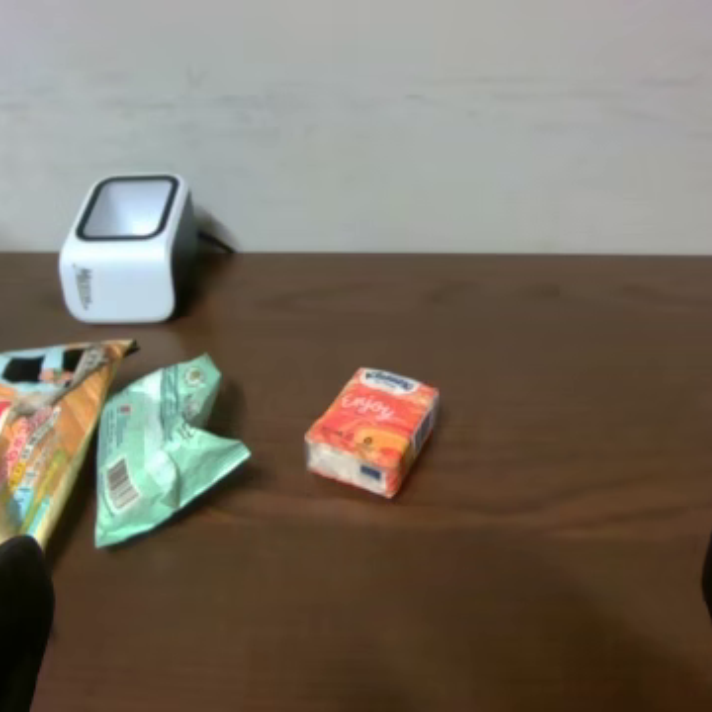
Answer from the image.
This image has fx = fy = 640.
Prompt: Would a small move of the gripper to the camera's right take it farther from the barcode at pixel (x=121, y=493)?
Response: yes

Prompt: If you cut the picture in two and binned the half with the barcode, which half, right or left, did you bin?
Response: left

